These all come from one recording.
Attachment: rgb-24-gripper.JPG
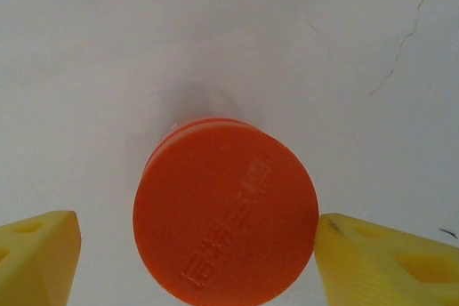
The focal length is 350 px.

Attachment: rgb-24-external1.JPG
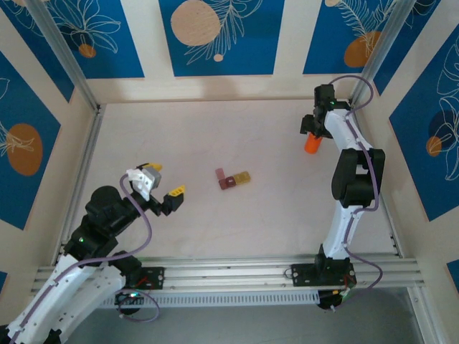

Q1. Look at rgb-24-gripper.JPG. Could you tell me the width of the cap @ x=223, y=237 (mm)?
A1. 52

